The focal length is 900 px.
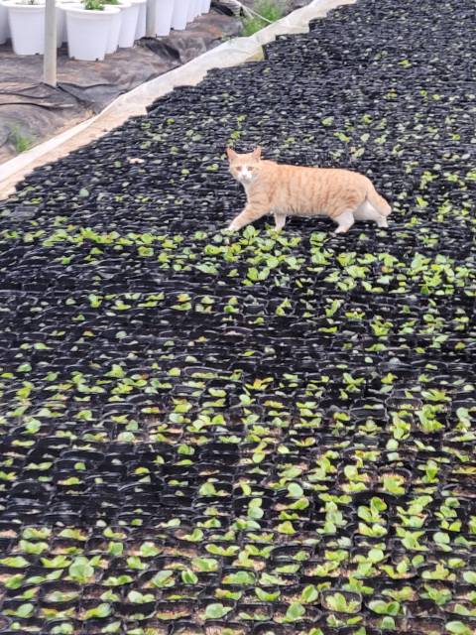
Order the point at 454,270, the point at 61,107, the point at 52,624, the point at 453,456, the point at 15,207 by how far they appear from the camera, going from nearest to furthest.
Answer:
the point at 52,624 → the point at 453,456 → the point at 454,270 → the point at 15,207 → the point at 61,107

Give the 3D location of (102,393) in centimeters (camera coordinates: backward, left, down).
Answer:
(-428, 64, 36)

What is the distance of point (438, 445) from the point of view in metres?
3.89

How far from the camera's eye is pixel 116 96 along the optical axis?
9273mm

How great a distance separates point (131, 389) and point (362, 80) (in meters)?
6.07

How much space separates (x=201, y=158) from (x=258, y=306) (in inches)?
102

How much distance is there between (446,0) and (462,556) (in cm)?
1181

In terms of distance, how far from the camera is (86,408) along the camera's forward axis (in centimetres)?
418

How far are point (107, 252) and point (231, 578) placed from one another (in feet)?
9.71

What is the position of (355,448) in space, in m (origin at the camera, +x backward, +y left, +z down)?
(-3.85, -0.50, 0.56)

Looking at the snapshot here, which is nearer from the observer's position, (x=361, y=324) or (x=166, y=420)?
(x=166, y=420)

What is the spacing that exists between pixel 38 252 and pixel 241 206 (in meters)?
1.53

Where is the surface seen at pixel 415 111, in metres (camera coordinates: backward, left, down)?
(-8.41, -1.66, -1.93)

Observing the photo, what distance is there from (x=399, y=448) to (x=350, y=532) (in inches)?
24.1

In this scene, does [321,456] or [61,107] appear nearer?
[321,456]

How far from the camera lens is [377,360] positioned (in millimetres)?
4551

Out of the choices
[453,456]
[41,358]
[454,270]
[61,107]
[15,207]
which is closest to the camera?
[453,456]

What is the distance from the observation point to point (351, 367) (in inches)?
177

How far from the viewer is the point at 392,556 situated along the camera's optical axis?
3.27 m

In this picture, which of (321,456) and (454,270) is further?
(454,270)

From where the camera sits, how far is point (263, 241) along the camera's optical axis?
228 inches

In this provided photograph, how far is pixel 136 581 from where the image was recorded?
125 inches

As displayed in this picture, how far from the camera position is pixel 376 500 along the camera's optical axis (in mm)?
3529
